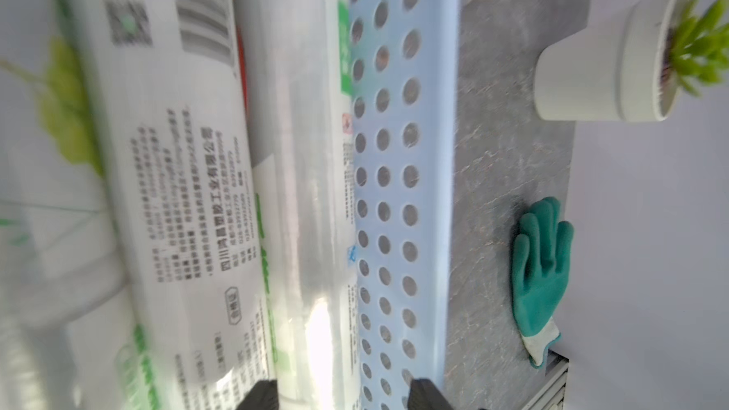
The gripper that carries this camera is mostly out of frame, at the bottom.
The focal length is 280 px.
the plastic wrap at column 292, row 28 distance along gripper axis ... 5.2 centimeters
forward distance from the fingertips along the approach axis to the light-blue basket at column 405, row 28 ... 6.1 centimeters
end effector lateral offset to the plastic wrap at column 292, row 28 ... Left by 1.5 centimeters
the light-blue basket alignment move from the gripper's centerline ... Right by 2.5 centimeters, up by 10.6 centimeters
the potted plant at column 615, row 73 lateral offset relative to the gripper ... Right by 22.2 centimeters
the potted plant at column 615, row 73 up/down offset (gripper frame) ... Up by 9.9 centimeters
